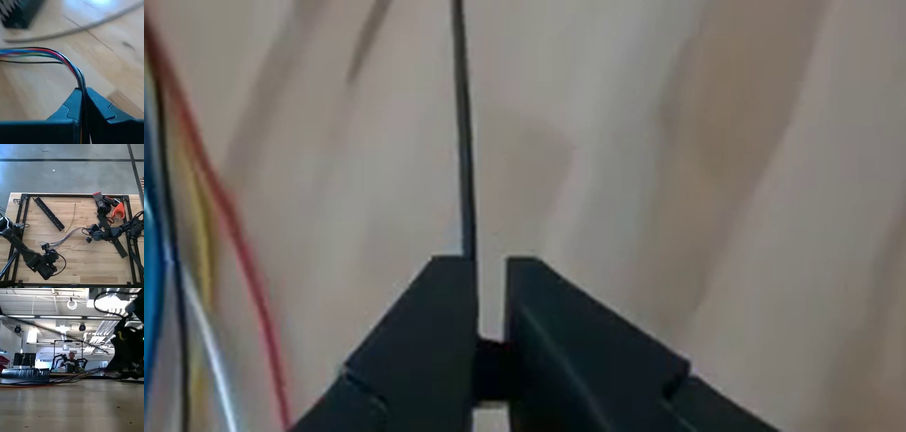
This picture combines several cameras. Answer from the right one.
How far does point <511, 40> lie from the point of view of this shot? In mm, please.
238 mm
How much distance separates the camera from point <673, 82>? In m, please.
0.233 m
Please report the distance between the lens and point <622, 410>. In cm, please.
7.0 cm
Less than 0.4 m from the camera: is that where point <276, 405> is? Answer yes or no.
yes
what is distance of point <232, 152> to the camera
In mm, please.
236 mm
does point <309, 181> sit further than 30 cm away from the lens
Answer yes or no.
no
